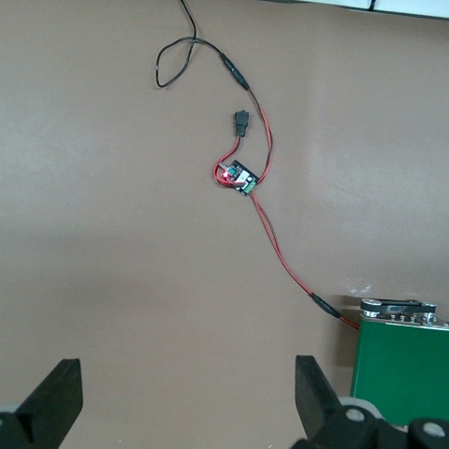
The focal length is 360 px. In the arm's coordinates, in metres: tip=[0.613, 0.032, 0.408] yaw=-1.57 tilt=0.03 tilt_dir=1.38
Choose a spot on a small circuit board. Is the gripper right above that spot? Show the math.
Small circuit board: at (236, 173)
Going straight down, the gripper lands at: (213, 246)
Gap right in the image ≈ 0.036 m
Gap up in the image ≈ 0.113 m
Image right, in the arm's axes = (cos(yaw), sin(yaw)) = (cos(-1.57), sin(-1.57)) = (0.001, -1.000)
Image up, in the arm's axes = (-sin(yaw), cos(yaw)) = (1.000, 0.001)
Move = gap right × image right + gap up × image up = 0.036 × (0.001, -1.000) + 0.113 × (1.000, 0.001) = (0.113, -0.036) m
Goal = tip + move = (0.613, 0.032) + (0.113, -0.036) = (0.726, -0.004) m
Distance to move = √(0.113² + (-0.036)²) = 0.119 m
Lined up (within 0.02 m)? 0.119 ≥ 0.02, so no
